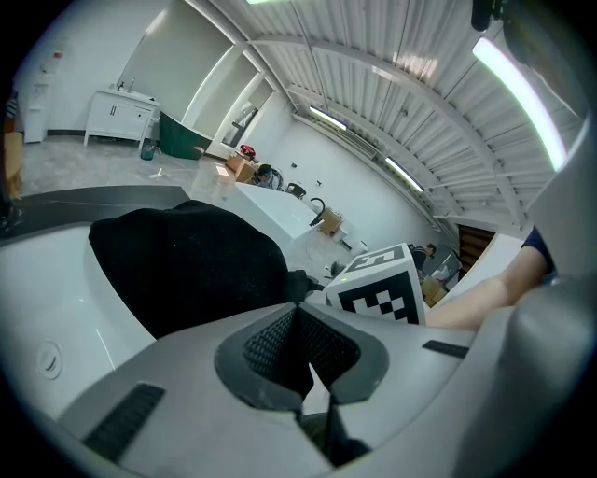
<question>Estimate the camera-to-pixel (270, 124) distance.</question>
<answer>3.79 m</answer>
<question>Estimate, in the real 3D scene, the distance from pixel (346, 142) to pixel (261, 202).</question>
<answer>4.06 m</answer>
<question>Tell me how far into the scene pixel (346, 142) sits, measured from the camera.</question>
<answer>3.74 m</answer>
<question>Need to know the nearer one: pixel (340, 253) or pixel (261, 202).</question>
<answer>pixel (261, 202)</answer>
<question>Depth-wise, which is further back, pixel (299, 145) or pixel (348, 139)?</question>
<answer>pixel (299, 145)</answer>
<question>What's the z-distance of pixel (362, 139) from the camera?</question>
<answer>3.15 m</answer>
